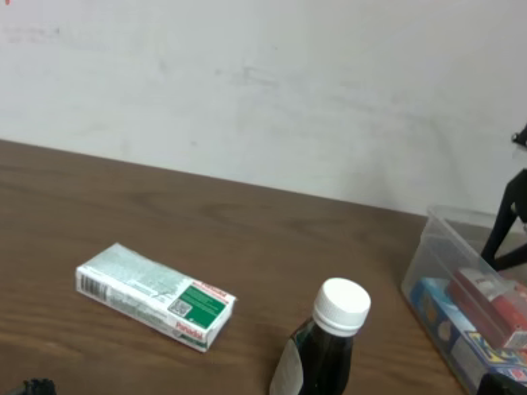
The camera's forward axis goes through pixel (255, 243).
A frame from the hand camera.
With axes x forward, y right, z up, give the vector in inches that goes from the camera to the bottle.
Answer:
[10.3, 1.3, -3.0]
